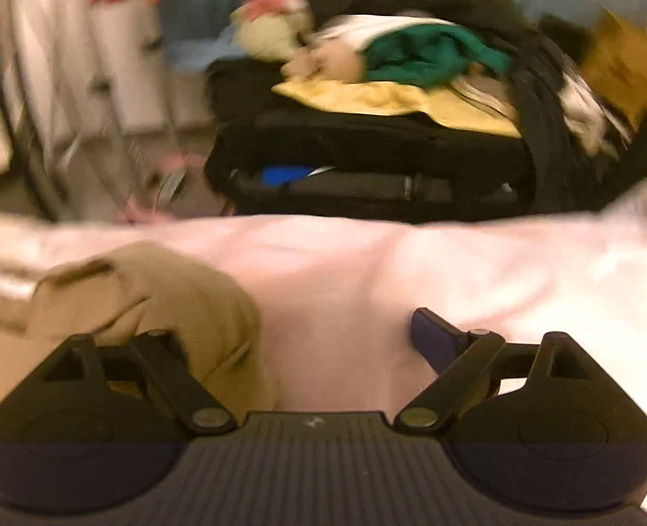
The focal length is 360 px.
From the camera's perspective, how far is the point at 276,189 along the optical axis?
0.619 m

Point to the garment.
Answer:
(176, 298)

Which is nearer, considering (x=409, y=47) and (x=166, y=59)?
(x=409, y=47)

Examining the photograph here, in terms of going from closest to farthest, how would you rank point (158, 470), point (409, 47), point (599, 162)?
point (158, 470) < point (409, 47) < point (599, 162)

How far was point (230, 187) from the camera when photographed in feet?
2.081

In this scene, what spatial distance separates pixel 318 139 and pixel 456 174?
0.260 metres

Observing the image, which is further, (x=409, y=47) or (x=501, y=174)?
(x=501, y=174)

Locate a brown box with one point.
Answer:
(625, 65)

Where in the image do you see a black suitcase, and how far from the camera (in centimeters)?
(358, 149), 57.2 centimeters

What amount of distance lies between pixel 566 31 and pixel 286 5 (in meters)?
0.910

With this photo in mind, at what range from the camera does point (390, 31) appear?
1.663ft

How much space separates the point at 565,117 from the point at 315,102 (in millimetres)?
505

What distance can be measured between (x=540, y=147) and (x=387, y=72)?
12.55 inches

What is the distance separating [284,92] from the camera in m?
0.578

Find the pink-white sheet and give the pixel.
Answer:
(524, 278)

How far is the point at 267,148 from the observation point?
579mm

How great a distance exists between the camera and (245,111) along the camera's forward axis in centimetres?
58.2

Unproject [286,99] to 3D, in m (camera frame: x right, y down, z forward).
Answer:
(-0.066, -0.289, 0.585)

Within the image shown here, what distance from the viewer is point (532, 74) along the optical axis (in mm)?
537

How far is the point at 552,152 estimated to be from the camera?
0.546m

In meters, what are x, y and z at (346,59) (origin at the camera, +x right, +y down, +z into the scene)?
(0.043, -0.361, 0.561)
